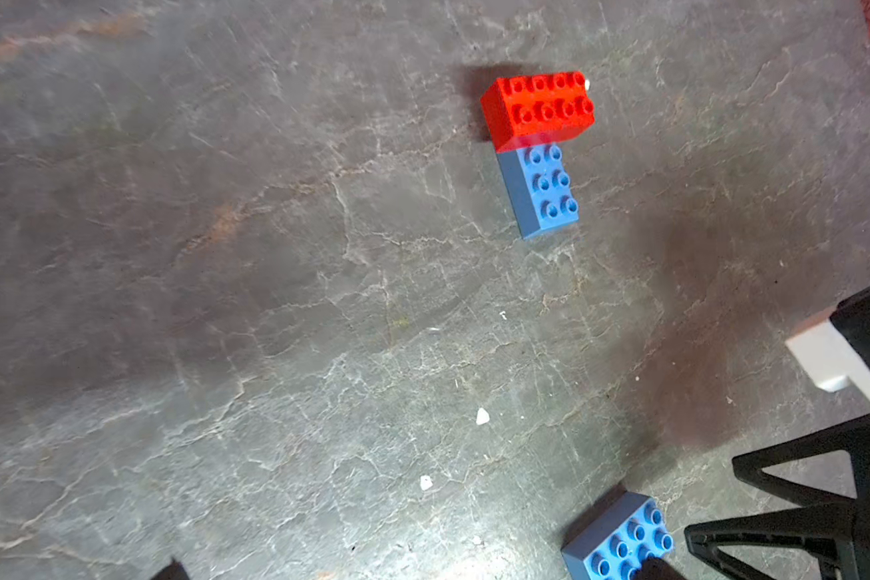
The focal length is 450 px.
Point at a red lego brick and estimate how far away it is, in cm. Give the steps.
Location: (536, 108)
Opposite edges: (485, 118), (589, 99)
Size in pixels = √((589 − 485)² + (118 − 99)²) = 106 px
Actual size ≈ 6.4 cm
Depth = focal length × actual size ÷ size in pixels = 450 × 6.4 ÷ 106 = 27.2 cm
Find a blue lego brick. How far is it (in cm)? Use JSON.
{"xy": [625, 536], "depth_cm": 26.5}
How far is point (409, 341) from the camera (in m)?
0.25
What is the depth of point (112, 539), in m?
0.19
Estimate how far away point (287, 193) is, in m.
0.23
